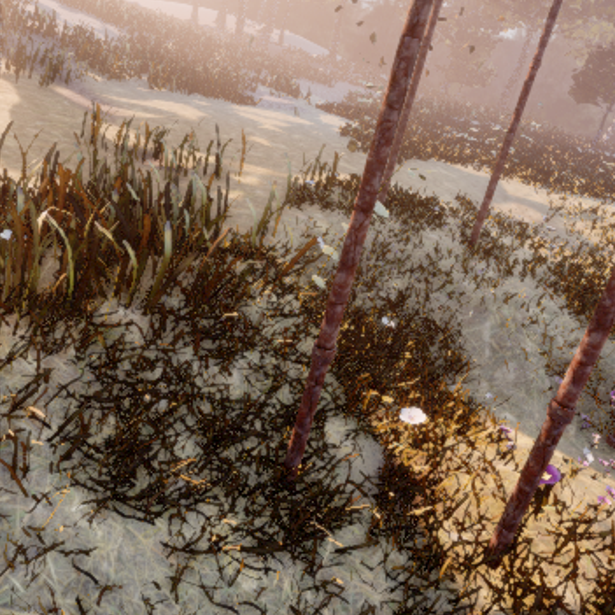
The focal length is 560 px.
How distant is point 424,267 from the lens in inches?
432

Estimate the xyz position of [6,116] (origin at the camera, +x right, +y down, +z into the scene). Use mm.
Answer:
(-7240, -4584, 12371)

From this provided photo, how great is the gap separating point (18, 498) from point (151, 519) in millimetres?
1002

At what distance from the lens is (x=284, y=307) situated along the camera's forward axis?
7.14 metres

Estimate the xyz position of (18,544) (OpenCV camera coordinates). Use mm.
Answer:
(-1923, 1540, 3769)

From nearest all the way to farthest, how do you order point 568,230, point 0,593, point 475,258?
point 0,593 → point 475,258 → point 568,230

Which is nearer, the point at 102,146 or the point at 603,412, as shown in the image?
the point at 603,412

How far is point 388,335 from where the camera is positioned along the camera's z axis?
931 cm

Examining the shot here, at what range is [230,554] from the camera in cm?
490

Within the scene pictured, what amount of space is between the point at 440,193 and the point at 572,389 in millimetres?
13516

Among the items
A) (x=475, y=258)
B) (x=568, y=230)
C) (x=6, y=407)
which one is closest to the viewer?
(x=6, y=407)

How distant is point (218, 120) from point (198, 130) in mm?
2695

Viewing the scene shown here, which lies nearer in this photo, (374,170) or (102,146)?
(374,170)

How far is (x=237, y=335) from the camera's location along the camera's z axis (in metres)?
6.62

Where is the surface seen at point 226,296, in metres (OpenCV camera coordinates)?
(-1.00, -0.16, 6.79)

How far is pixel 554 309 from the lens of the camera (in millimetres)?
10444

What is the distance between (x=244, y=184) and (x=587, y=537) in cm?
929

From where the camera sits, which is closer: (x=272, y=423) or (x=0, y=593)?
(x=0, y=593)

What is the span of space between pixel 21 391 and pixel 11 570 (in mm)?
1309

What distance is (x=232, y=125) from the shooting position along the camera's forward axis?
751 inches

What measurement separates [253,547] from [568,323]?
736 cm

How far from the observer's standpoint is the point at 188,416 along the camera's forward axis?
18.5 ft

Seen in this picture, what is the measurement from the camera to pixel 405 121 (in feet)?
38.4
